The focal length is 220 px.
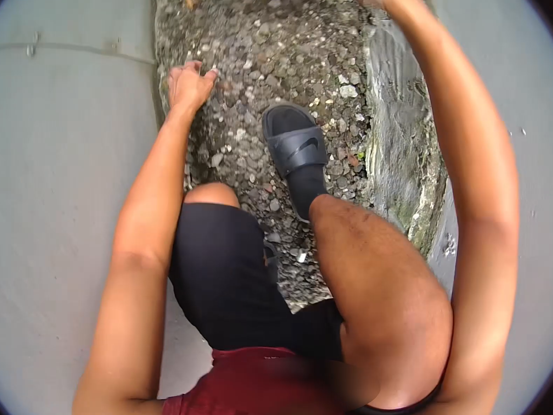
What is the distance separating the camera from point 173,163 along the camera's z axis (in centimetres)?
25.3

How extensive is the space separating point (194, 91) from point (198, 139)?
17.6 centimetres

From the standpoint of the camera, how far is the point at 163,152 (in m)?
0.249

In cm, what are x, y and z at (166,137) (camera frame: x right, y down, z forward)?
(-14.9, -9.5, 25.6)

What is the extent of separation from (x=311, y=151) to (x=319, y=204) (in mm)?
118

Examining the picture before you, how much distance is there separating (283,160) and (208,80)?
21.2cm

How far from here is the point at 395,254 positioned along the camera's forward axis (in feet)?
0.582

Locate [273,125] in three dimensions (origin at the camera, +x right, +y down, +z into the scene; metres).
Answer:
(-0.004, -0.172, 0.431)

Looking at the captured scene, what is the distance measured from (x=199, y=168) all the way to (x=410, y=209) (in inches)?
18.48

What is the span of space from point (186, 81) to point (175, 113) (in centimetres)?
7.1

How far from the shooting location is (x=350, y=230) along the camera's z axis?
25.4 cm

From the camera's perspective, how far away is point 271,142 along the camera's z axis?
423mm

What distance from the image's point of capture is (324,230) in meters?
0.297

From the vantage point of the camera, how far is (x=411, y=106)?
11.34 inches

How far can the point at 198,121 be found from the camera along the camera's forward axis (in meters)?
0.438

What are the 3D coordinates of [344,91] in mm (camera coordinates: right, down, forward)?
(153, -252, 405)

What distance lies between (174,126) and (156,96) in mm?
196

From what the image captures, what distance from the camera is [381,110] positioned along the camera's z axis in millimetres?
391
